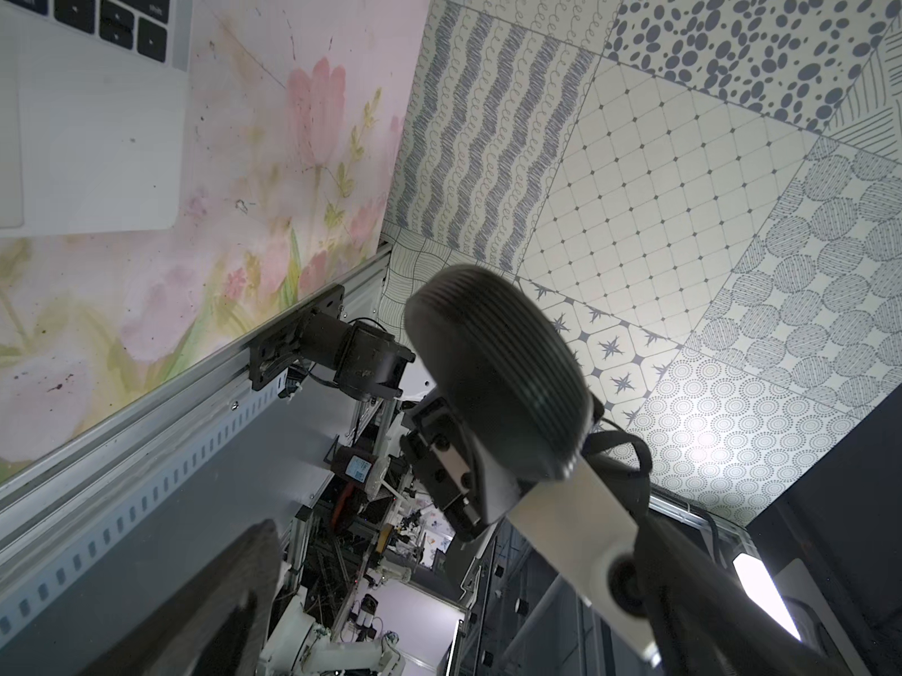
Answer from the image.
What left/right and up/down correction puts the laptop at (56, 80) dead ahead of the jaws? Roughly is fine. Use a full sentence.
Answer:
The alignment correction needed for the laptop at (56, 80) in the gripper's own frame is 19 centimeters to the left and 11 centimeters up.
